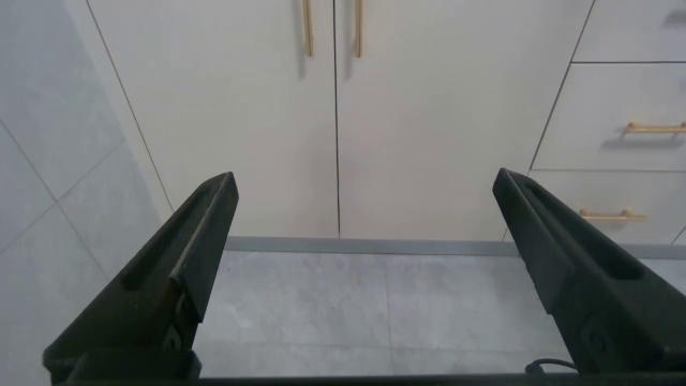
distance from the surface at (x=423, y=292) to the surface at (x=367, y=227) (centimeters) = 23
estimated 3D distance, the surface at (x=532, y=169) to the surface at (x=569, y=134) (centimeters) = 10
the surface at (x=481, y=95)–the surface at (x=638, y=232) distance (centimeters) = 60
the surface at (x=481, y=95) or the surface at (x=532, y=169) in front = surface at (x=481, y=95)
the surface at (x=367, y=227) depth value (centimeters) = 86
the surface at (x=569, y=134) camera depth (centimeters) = 67
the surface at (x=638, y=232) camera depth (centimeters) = 85
